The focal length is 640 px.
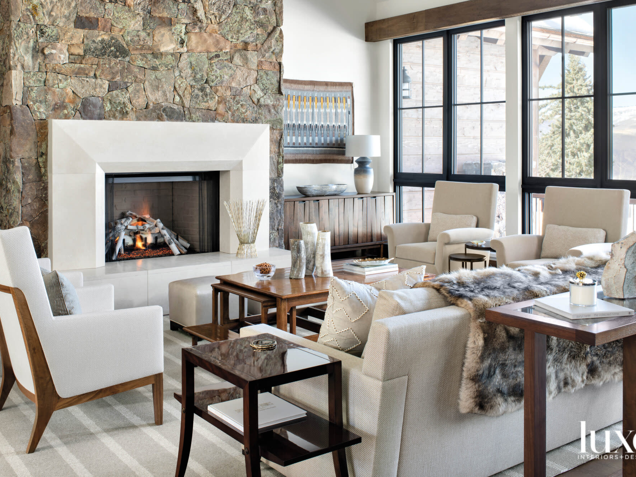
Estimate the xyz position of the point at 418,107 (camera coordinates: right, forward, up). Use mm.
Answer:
(1181, 7493, 1530)

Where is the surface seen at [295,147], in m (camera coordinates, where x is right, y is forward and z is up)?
(-0.25, 7.15, 1.02)

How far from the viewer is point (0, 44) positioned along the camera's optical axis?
4.85m

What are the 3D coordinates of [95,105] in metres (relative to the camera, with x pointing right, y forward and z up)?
(-1.76, 5.04, 1.05)

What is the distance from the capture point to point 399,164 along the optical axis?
25.5 feet

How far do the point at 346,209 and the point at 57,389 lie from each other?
4.74 meters

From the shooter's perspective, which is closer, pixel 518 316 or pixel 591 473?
pixel 518 316

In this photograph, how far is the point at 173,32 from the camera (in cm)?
537

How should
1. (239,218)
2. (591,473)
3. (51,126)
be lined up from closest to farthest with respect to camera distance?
1. (591,473)
2. (51,126)
3. (239,218)

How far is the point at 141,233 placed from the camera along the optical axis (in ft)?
18.5

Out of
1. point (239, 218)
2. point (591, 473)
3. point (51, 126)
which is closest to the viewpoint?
point (591, 473)

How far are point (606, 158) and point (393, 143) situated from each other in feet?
8.74

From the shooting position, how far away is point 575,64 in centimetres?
594

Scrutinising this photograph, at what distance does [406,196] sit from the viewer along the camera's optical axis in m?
7.80

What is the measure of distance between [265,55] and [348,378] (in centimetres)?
443

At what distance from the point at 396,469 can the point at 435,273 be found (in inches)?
144

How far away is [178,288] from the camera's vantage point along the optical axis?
4.49 meters

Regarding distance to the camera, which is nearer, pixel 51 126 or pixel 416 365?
pixel 416 365

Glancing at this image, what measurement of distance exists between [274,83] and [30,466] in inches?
169

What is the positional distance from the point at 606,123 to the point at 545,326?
14.5 ft

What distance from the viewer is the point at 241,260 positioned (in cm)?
552

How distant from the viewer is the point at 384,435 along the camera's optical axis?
2034 mm

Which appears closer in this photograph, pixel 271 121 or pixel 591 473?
pixel 591 473
